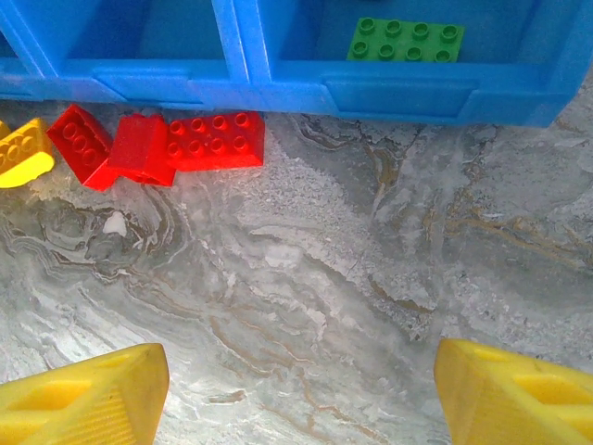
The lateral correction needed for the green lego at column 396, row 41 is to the right.
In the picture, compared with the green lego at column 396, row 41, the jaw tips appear lower.
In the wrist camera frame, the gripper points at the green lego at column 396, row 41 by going up.
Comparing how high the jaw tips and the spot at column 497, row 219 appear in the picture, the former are lower.
